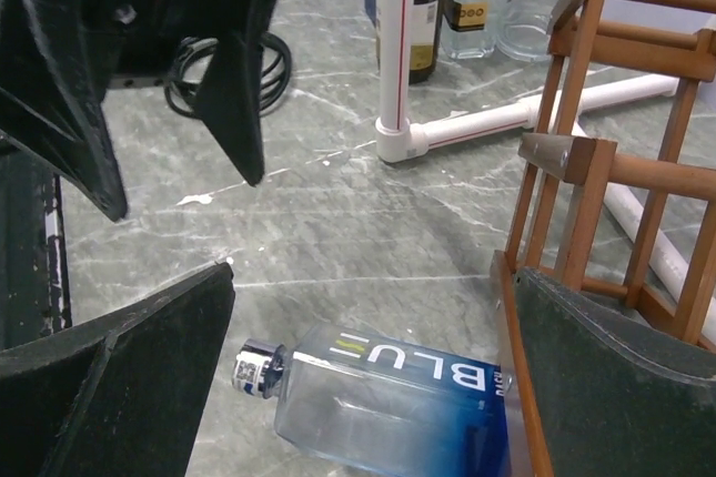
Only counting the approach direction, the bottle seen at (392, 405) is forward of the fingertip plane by 1 cm.
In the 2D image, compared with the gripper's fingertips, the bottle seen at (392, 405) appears lower.
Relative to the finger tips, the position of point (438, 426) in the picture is lower.
